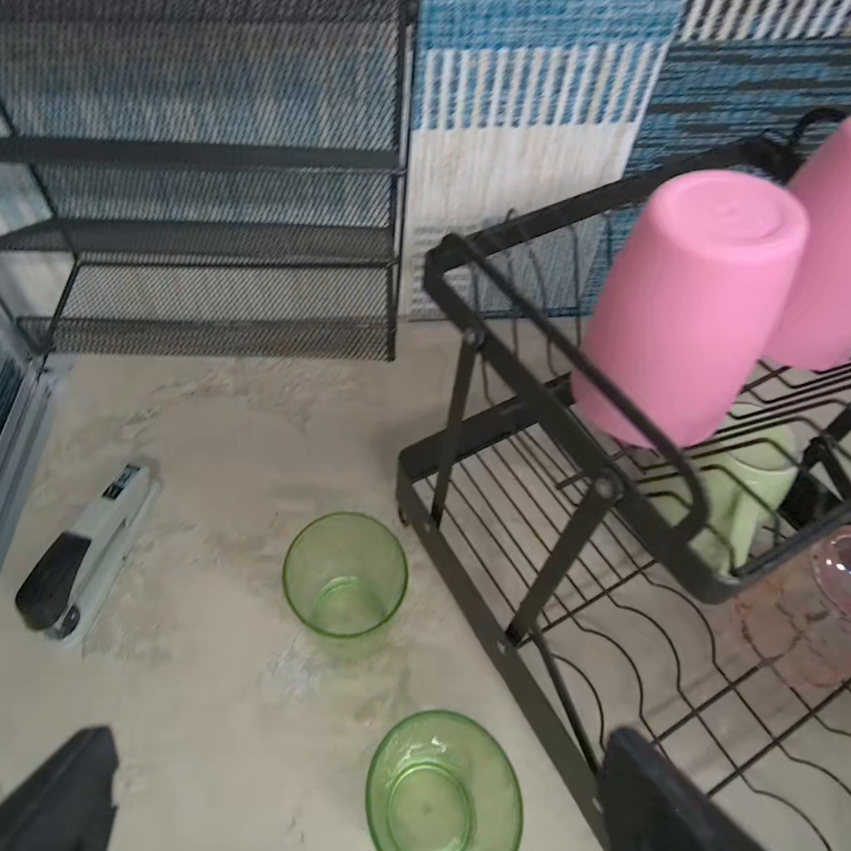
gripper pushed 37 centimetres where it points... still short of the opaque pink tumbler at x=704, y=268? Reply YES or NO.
NO
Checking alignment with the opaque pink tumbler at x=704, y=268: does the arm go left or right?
right
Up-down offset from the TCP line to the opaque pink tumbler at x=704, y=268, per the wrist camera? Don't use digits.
up by five centimetres
